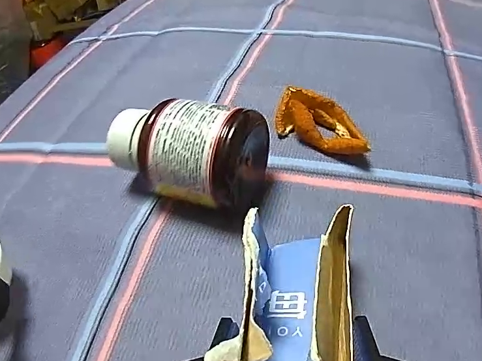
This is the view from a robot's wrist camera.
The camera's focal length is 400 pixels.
Question: Is a rightward sweep from the image centre the one that risks meeting the white cap at column 122, row 140?
Answer: no

Question: If a detector's box for the brown pill bottle at column 197, row 152 landed squarely on the white cap at column 122, row 140, is the box displaced to the left or right of where it belongs?
Answer: left

